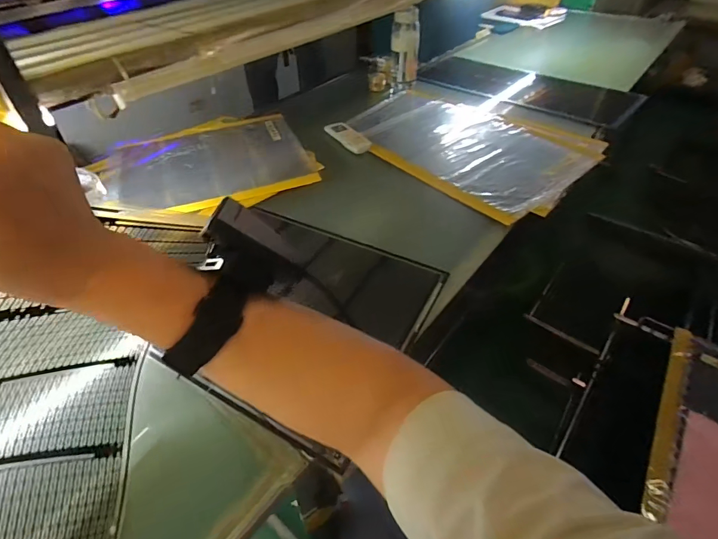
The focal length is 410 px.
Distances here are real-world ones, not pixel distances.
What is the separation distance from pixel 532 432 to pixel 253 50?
5.243ft

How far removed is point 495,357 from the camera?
1.780m

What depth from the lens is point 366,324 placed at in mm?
637

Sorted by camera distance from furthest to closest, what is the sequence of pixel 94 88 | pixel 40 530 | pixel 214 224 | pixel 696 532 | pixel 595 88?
pixel 595 88, pixel 696 532, pixel 94 88, pixel 40 530, pixel 214 224

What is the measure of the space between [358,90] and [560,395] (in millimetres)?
1286

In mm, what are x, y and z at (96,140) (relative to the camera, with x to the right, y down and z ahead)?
(-1186, -585, 1765)

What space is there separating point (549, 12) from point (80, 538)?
7.331ft

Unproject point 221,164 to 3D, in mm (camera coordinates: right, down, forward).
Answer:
(-327, -249, 947)

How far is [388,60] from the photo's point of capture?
1.264 meters

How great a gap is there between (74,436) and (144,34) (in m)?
0.590

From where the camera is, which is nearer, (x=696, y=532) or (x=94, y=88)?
(x=94, y=88)

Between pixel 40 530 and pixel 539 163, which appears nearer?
pixel 40 530

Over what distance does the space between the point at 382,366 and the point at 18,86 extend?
59.6 cm

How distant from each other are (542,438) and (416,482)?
1553 millimetres

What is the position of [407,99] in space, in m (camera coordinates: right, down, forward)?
(0.147, -0.529, 1.265)

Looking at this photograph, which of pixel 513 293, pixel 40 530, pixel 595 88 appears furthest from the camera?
pixel 595 88

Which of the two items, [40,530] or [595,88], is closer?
[40,530]

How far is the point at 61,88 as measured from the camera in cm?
54.3

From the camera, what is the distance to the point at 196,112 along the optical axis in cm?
203.2

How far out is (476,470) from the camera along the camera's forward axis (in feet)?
0.722

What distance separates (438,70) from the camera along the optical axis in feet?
5.147

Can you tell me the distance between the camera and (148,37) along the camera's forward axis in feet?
2.031

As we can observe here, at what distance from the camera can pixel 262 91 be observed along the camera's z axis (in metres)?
2.083
